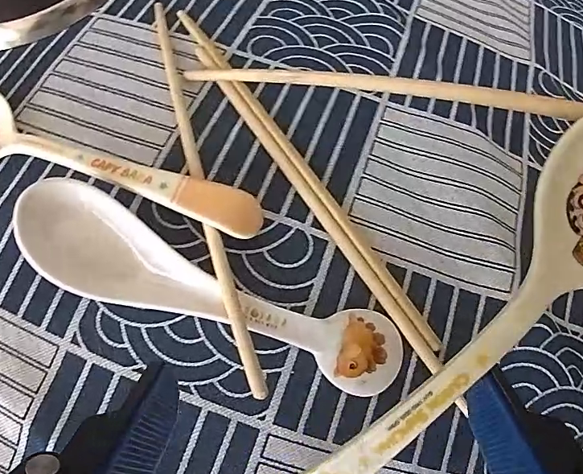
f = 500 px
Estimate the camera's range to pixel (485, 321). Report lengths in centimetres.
approx. 18.1 centimetres
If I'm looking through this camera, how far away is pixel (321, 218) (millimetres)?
approx. 187 millimetres
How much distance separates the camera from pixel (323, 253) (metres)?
approx. 0.183 metres
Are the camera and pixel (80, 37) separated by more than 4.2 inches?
yes
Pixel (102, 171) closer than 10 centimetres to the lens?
no
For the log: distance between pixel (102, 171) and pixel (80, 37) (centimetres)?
approx. 9.2 centimetres
